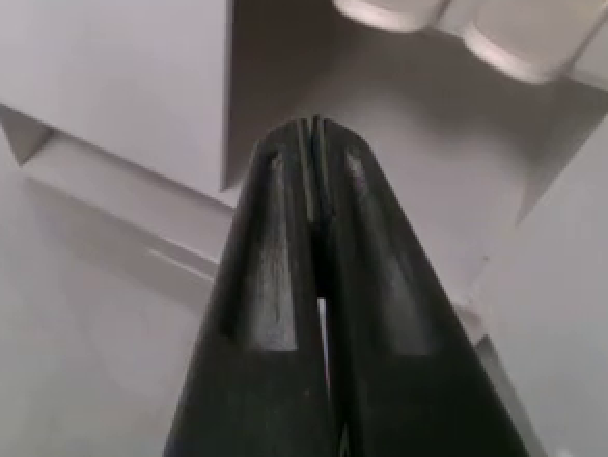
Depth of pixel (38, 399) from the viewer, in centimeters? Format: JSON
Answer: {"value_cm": 78.3}
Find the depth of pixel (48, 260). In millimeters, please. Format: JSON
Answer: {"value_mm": 833}
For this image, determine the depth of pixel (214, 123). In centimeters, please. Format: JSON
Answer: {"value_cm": 61.9}
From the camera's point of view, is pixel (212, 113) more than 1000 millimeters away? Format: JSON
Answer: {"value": false}
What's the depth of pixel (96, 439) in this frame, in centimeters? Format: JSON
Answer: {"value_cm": 77.0}
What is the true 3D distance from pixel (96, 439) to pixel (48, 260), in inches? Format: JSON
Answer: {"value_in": 8.8}
